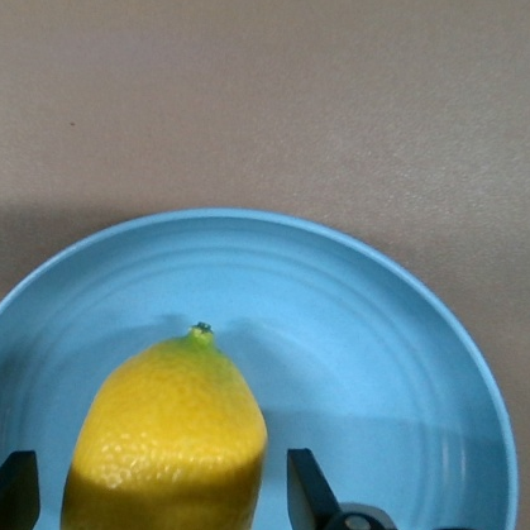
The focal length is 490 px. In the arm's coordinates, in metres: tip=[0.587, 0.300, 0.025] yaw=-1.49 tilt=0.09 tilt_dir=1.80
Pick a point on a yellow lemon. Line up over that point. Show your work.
Yellow lemon: pixel (166, 459)
Spot straight below the gripper: (163, 462)
Error right in the image ~ 0.006 m
Error up in the image ~ 0.018 m
Image right, in the arm's axes = (cos(yaw), sin(yaw)) = (cos(-1.49), sin(-1.49)) = (0.081, -0.997)
Image up, in the arm's axes = (-sin(yaw), cos(yaw)) = (0.997, 0.081)
Move = error right * image right + error up * image up = 0.006 * (0.081, -0.997) + 0.018 * (0.997, 0.081) = (0.018, -0.005) m
Goal = tip + move = (0.587, 0.300) + (0.018, -0.005) = (0.605, 0.295) m
Distance to move = sqrt(0.018**2 + (-0.005)**2) = 0.019 m
Lined up before the move (within 0.02 m)? 0.019 < 0.02, so yes
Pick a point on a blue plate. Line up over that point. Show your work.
Blue plate: pixel (395, 345)
Spot straight below the gripper: (163, 462)
Error right in the image ~ 0.080 m
Error up in the image ~ 0.037 m
Image right, in the arm's axes = (cos(yaw), sin(yaw)) = (cos(-1.49), sin(-1.49)) = (0.081, -0.997)
Image up, in the arm's axes = (-sin(yaw), cos(yaw)) = (0.997, 0.081)
Move = error right * image right + error up * image up = 0.080 * (0.081, -0.997) + 0.037 * (0.997, 0.081) = (0.043, -0.077) m
Goal = tip + move = (0.587, 0.300) + (0.043, -0.077) = (0.630, 0.223) m
Distance to move = sqrt(0.043**2 + (-0.077)**2) = 0.088 m
Lined up before the move (within 0.02 m)? 0.088 >= 0.02, so no
